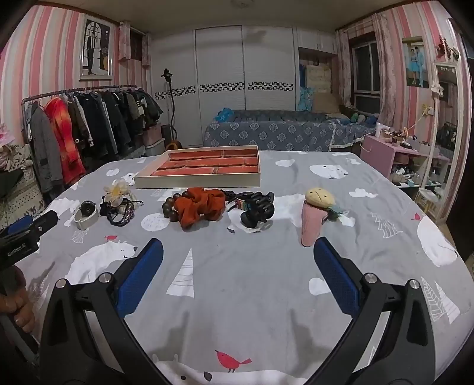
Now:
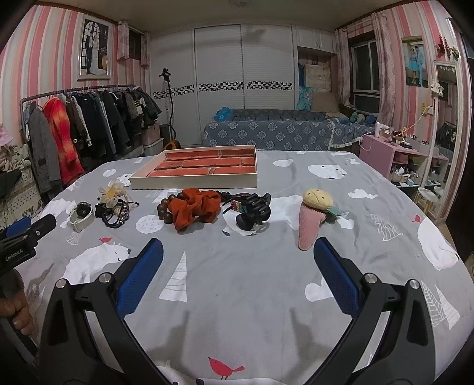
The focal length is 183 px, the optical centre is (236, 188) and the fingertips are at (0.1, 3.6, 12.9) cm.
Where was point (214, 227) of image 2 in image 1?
[219, 225]
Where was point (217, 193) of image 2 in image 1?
[221, 192]
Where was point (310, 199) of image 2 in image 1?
[312, 198]
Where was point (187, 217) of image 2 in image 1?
[192, 215]
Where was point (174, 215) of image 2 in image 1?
[179, 213]
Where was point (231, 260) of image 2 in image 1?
[236, 256]
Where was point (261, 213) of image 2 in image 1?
[264, 211]
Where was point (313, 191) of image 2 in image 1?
[315, 190]
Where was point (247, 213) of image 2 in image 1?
[251, 211]
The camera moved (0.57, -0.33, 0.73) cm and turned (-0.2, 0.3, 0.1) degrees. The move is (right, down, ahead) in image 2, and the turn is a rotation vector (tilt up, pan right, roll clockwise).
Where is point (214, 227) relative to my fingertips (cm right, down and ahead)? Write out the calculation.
Same point in image 1: (219, 225)
Lens distortion: small
Without the rotation = (219, 225) rotated by (0.2, -0.3, -0.1) degrees = (218, 224)
Shift in x = 218 - 214 = 4 px, too small to triangulate
Depth ≈ 29.3 cm
Right of the camera = (x - centre x) · depth / focal length = (214 - 236) · 29.3 / 183 = -3.5 cm
Down from the camera = (y - centre y) · depth / focal length = (227 - 188) · 29.3 / 183 = 6.2 cm
From the fingertips = (right, down, depth) - fingertips = (-3.5, 6.2, 29.3) - (0.1, 3.6, 12.9) = (-3.6, 2.6, 16.4) cm
Between the fingers? no
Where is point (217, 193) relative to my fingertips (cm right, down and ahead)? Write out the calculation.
Same point in image 1: (221, 192)
Lens distortion: small
Without the rotation = (221, 192) rotated by (0.2, -0.3, -0.1) degrees = (220, 191)
Shift in x = 220 - 217 = 3 px, too small to triangulate
Depth ≈ 32.9 cm
Right of the camera = (x - centre x) · depth / focal length = (217 - 236) · 32.9 / 183 = -3.4 cm
Down from the camera = (y - centre y) · depth / focal length = (193 - 188) · 32.9 / 183 = 0.9 cm
From the fingertips = (right, down, depth) - fingertips = (-3.4, 0.9, 32.9) - (0.1, 3.6, 12.9) = (-3.5, -2.7, 20.0) cm
Between the fingers? no
